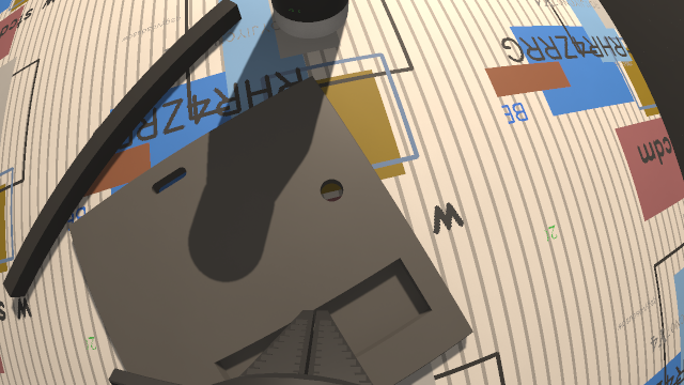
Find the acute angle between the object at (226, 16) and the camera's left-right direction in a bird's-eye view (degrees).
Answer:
52
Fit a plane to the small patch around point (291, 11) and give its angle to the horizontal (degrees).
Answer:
90
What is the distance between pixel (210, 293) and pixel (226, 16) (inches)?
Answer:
6.1
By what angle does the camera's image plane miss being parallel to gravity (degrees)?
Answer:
77
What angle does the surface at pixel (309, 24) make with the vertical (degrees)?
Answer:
1
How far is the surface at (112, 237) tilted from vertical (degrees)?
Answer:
90
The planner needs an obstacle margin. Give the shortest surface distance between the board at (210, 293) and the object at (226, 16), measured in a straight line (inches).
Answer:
0.4
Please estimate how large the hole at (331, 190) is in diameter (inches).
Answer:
0.4
